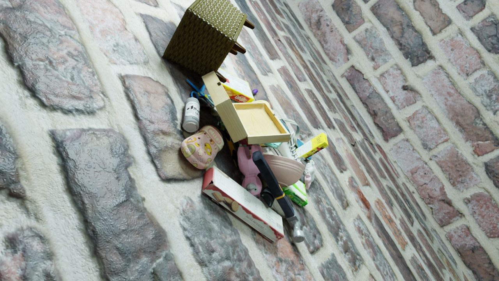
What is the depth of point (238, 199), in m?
0.929
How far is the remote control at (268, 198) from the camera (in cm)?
105.6
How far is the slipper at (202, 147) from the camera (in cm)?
95.7
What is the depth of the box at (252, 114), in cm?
104.8
